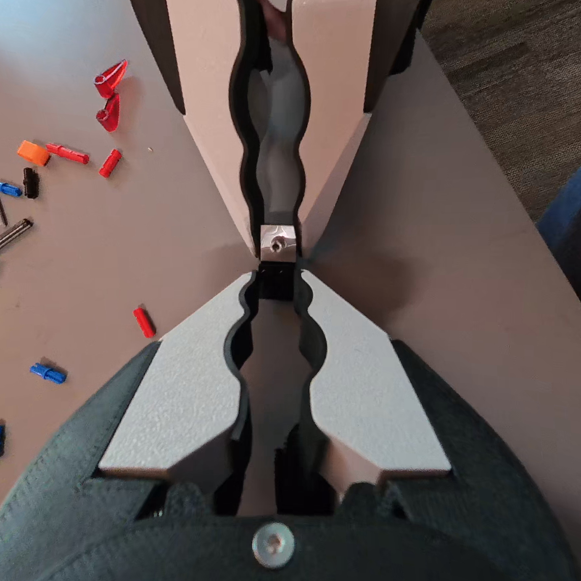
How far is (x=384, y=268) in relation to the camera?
0.530ft

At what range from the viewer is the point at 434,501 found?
0.057 meters

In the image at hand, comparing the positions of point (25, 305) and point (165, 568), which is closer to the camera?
point (165, 568)

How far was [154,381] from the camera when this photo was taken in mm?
79

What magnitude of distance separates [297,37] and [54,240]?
0.495 ft

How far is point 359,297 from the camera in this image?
0.523 feet

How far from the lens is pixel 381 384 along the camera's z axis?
0.081 metres

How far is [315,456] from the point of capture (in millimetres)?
70

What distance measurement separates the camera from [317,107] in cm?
11.9

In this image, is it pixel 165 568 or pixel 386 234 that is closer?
pixel 165 568

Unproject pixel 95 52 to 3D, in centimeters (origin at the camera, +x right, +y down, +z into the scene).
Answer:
(-11.3, -13.7, 20.0)

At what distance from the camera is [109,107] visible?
185 millimetres

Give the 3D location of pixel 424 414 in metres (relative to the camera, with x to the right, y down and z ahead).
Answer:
(0.029, 0.027, 0.073)

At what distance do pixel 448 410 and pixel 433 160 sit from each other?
5.39 inches

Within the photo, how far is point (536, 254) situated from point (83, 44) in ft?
0.877

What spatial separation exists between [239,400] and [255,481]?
0.297 ft

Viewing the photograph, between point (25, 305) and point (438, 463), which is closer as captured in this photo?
point (438, 463)

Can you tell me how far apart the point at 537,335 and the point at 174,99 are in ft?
0.577

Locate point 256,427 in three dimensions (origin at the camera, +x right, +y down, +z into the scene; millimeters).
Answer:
(-15, 62, 148)

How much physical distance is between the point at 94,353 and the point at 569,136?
1.587m

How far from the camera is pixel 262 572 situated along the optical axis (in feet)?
0.144
